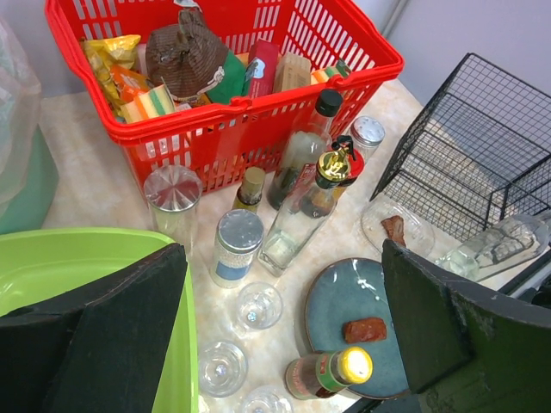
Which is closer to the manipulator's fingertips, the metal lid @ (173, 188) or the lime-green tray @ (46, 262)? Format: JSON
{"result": "metal lid"}

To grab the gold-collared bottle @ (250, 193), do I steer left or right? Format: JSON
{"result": "left"}

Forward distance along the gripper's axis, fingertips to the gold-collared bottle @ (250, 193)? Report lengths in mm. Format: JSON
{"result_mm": 232}

